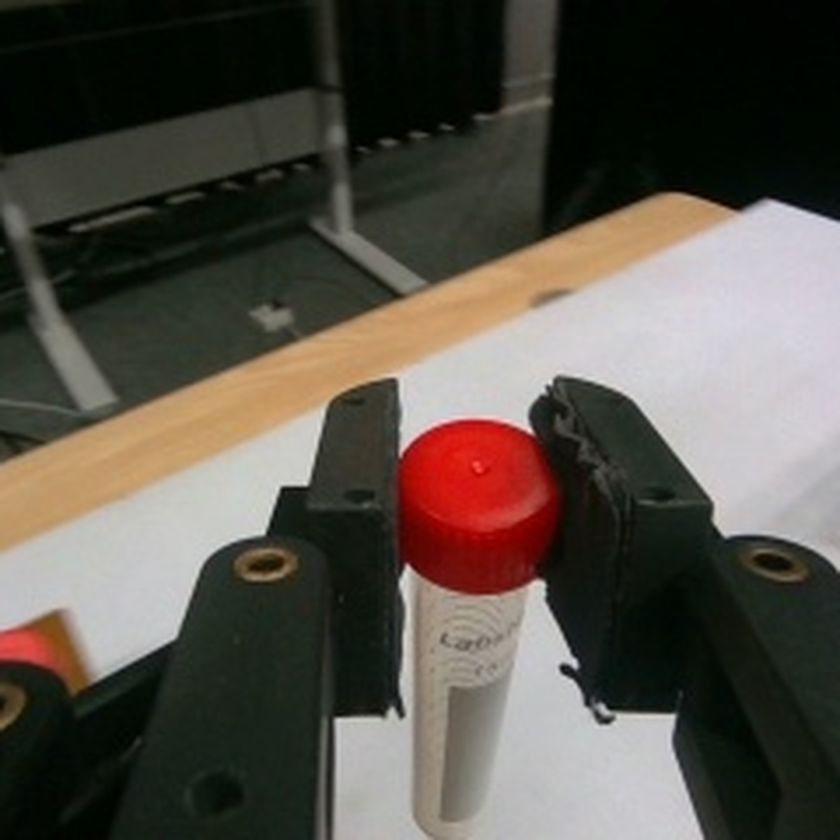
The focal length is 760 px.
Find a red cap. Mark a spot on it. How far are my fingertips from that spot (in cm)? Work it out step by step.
Where the fingertips would meet: at (467, 471), depth ≈ 11.4 cm
Red cap: at (477, 484), depth ≈ 8.6 cm
Ahead = object depth - fingertip depth = 8.6 - 11.4 = -2.8 cm
Right of the fingertips ≈ -0.1 cm
Down from the fingertips ≈ 0.0 cm
Straight-line distance = sqrt(ahead^2 + right^2 + down^2) = sqrt((-2.8)^2 + (-0.1)^2 + 0.0^2) = 2.8 cm
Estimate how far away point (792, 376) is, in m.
0.47
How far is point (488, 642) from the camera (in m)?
0.10
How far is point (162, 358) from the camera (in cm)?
159.1
